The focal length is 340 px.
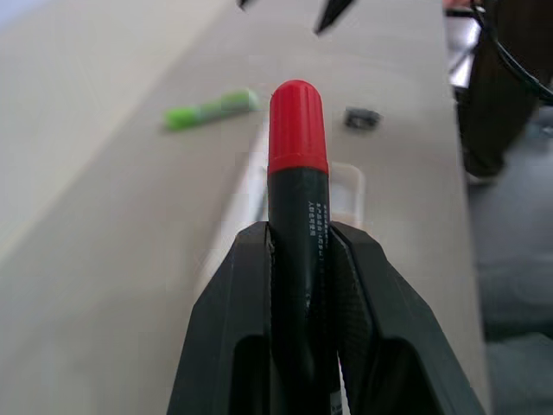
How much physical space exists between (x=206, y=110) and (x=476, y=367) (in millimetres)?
340

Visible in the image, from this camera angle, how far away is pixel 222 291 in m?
0.066

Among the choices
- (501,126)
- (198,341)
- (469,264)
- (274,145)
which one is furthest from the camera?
(501,126)

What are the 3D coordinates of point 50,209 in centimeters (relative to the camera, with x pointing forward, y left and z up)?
(31.8, 21.3, -0.1)

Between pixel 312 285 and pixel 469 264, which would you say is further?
pixel 469 264

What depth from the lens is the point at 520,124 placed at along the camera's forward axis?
2.855ft

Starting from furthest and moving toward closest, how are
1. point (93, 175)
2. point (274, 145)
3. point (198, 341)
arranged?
1. point (93, 175)
2. point (274, 145)
3. point (198, 341)

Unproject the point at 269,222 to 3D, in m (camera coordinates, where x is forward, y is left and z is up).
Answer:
(0.097, 0.002, -0.004)

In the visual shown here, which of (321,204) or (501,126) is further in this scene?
(501,126)

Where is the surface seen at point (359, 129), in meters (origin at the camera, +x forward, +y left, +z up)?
(0.350, -0.086, 0.082)

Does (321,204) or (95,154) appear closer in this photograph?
(321,204)

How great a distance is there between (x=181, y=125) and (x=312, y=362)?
35.0cm

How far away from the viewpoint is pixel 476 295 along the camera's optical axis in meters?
0.234

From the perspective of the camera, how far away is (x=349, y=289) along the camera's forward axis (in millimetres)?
69

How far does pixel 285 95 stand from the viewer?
106 mm

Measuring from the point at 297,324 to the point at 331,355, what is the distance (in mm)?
10

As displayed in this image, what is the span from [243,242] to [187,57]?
46.9 cm

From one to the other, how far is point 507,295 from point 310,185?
1.421 feet

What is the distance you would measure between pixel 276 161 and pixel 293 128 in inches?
0.44

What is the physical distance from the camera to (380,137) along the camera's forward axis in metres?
0.340

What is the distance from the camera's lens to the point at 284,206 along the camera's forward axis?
3.58 inches

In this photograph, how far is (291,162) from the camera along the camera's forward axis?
0.095m

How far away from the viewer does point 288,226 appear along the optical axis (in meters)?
0.088
